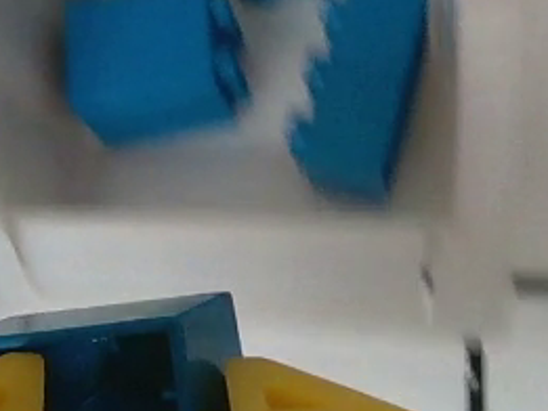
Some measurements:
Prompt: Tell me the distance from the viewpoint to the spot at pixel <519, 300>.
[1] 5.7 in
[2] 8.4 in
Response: [2]

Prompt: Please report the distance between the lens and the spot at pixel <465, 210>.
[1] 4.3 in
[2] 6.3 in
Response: [2]

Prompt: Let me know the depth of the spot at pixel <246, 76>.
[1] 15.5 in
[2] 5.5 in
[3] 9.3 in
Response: [3]

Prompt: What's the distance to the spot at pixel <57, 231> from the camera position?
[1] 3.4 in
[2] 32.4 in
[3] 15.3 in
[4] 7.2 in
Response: [4]

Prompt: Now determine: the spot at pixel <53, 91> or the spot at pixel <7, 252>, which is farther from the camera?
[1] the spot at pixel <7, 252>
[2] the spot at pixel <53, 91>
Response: [2]

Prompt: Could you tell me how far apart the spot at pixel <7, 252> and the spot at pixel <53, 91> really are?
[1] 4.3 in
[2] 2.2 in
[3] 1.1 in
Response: [2]

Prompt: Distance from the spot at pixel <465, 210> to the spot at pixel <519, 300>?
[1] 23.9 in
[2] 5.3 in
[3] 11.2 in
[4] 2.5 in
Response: [4]

